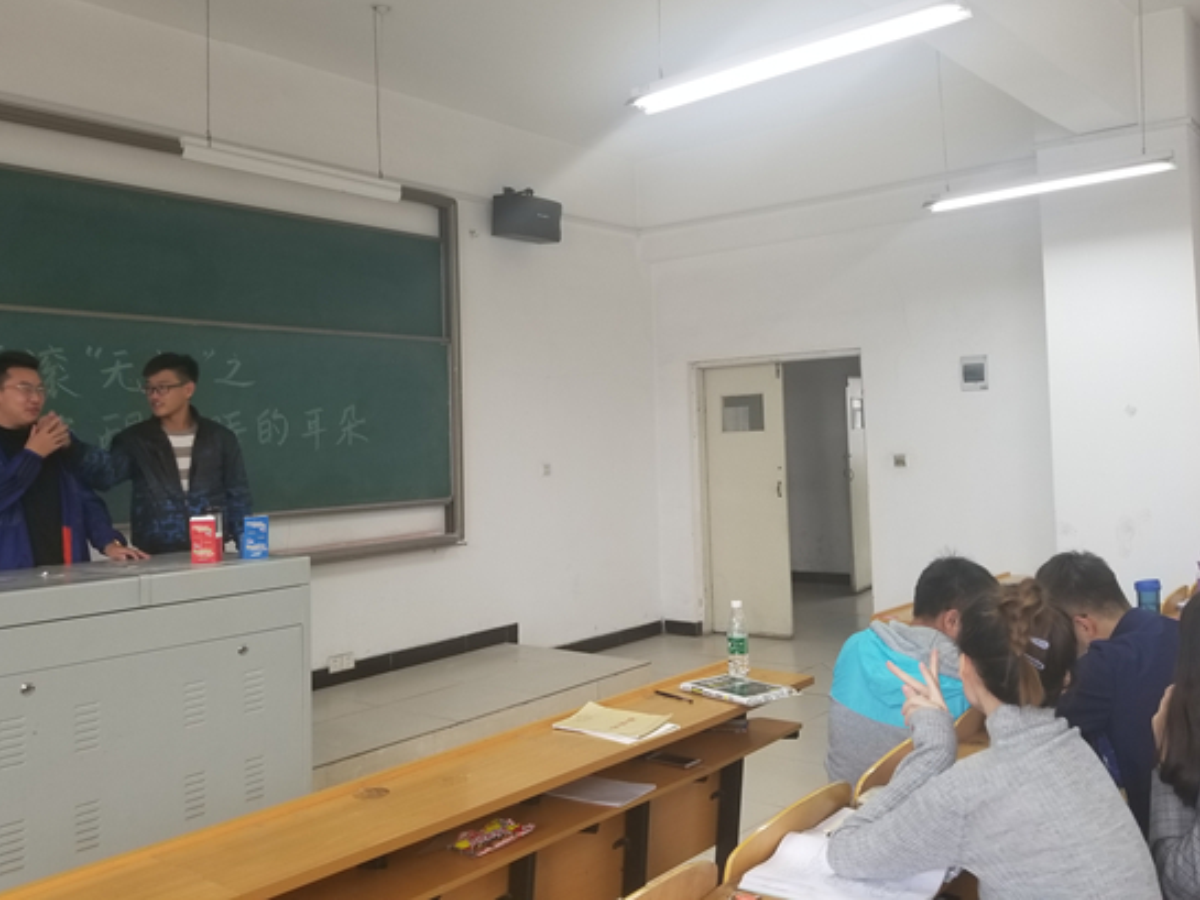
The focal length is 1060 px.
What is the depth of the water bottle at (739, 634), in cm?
313.7
